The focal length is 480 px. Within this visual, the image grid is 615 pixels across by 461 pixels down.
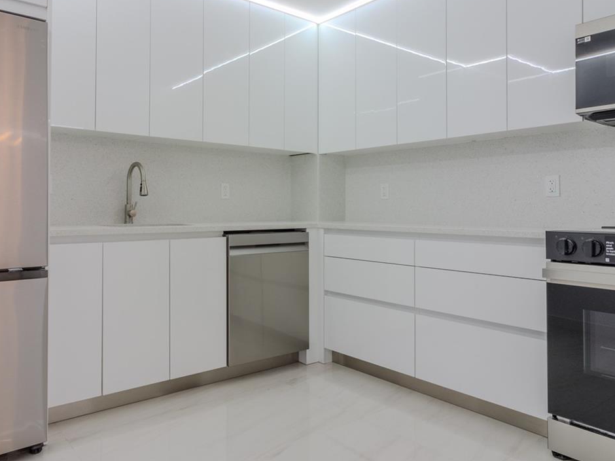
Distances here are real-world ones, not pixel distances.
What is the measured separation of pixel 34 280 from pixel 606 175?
271 centimetres

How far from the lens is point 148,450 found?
6.58ft

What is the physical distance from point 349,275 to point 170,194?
1287mm

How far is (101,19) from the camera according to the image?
250 cm

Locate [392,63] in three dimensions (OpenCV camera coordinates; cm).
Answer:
(54, -108, 315)

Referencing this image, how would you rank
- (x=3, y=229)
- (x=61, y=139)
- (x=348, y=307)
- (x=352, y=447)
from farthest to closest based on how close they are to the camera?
(x=348, y=307)
(x=61, y=139)
(x=352, y=447)
(x=3, y=229)

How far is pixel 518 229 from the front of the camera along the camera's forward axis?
230cm

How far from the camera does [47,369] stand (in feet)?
6.38

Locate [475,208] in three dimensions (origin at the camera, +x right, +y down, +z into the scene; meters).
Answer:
(1.01, -0.14, 3.09)

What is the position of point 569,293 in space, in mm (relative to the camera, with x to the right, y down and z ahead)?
(1025, 247, 2051)

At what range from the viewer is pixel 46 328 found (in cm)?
193

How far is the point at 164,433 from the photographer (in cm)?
218

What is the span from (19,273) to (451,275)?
204 centimetres

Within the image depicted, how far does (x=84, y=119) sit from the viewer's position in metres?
2.46

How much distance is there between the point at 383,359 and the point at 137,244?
1563mm

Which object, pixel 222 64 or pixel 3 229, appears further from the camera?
pixel 222 64

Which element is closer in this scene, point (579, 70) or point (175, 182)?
point (579, 70)

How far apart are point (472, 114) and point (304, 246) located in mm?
1280

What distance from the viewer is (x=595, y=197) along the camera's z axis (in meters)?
2.59

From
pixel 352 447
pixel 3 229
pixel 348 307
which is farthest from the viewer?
pixel 348 307

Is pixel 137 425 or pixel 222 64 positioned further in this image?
pixel 222 64

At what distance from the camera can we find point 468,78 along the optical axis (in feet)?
9.13

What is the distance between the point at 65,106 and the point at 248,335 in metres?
1.66
